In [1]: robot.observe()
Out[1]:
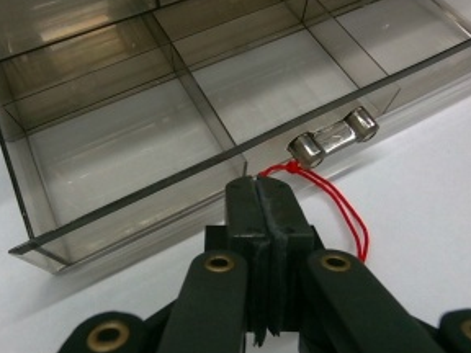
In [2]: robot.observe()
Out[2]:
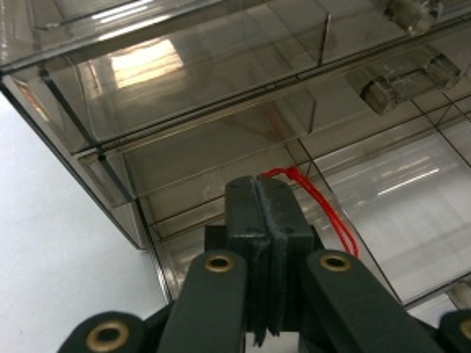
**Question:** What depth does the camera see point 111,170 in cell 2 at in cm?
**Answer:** Maybe 11cm.

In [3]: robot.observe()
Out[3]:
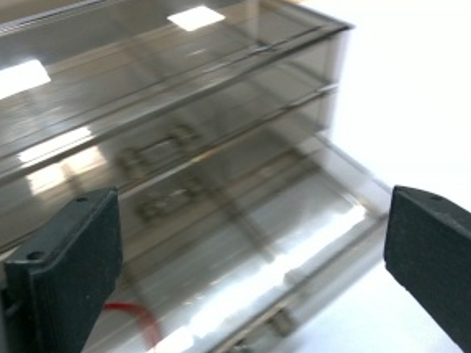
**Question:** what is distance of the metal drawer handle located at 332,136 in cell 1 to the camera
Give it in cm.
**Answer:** Depth: 14cm.

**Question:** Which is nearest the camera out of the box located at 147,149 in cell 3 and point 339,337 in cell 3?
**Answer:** The closer one is the box located at 147,149 in cell 3.

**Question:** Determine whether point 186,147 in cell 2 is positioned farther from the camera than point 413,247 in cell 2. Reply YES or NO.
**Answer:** NO

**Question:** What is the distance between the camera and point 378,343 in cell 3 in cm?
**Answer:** Approximately 18cm.

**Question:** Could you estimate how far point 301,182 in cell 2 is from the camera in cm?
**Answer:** About 16cm.

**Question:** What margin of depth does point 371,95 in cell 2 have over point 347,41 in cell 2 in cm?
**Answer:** Close to 2cm.

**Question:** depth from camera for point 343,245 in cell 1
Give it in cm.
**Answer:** That's 13cm.

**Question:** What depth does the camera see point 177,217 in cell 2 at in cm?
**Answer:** 16cm or so.

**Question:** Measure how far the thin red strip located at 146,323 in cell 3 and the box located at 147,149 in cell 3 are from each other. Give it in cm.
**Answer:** Around 10cm.

